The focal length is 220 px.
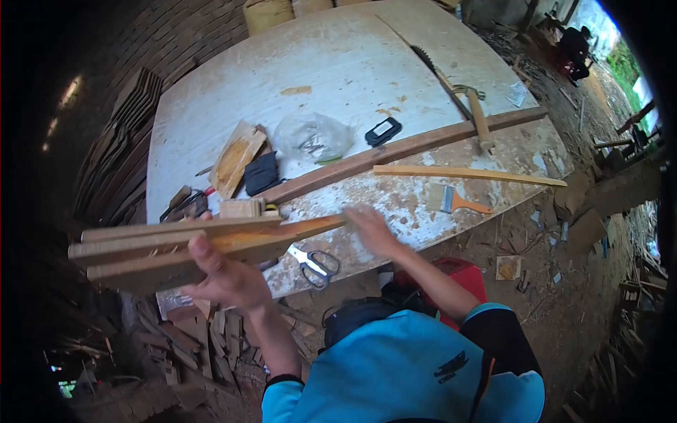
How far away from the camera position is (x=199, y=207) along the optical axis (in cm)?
58.4

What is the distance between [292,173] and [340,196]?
15.7cm

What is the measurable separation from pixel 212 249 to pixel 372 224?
1.158ft

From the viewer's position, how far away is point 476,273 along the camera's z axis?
0.709 metres

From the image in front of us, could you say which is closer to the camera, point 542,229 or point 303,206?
point 303,206

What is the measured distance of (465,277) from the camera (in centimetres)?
69.2

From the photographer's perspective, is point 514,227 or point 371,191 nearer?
point 371,191

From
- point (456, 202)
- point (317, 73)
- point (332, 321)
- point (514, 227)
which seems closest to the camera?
point (332, 321)

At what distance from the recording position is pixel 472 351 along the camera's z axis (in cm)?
18.4

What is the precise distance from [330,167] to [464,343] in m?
0.454

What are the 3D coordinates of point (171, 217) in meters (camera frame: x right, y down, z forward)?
(-0.642, -0.003, 0.627)

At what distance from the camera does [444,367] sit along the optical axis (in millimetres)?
185

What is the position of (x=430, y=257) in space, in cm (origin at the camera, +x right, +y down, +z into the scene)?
(55.3, 24.5, 127.4)

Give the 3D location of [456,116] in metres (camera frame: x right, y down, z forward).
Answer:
(0.354, -0.319, 0.554)

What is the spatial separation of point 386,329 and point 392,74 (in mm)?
758

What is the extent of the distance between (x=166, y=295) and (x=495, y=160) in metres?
1.273

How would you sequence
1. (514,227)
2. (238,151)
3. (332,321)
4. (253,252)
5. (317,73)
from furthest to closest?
1. (514,227)
2. (317,73)
3. (238,151)
4. (332,321)
5. (253,252)

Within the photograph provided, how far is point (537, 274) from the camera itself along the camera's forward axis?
1163 millimetres

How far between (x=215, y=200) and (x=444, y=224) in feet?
2.181

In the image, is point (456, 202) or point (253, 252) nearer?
point (253, 252)

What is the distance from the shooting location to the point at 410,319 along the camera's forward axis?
324 millimetres

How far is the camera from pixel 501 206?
0.495 meters

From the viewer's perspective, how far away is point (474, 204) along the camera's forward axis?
49.8cm
